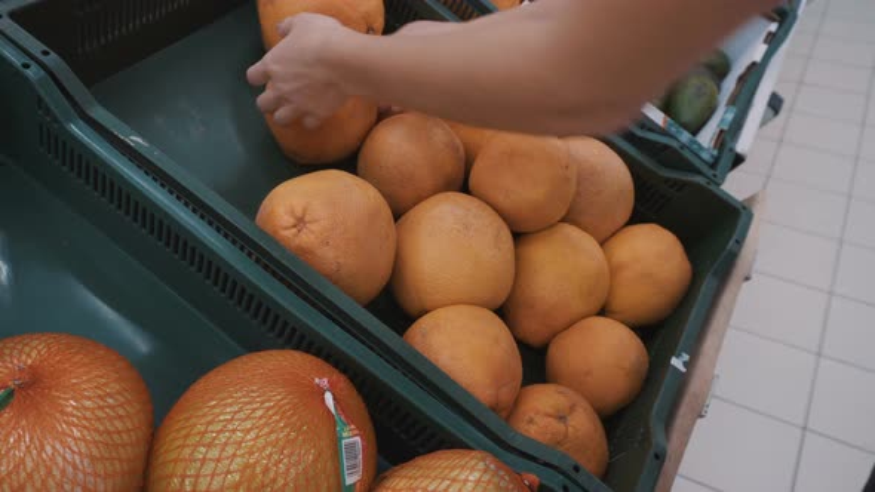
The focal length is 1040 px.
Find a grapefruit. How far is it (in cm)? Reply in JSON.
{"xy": [334, 228], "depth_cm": 90.1}
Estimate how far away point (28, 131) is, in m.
0.926
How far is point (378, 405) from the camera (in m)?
0.861
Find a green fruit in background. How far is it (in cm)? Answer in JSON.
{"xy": [693, 101], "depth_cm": 134.2}
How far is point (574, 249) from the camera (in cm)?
104.4
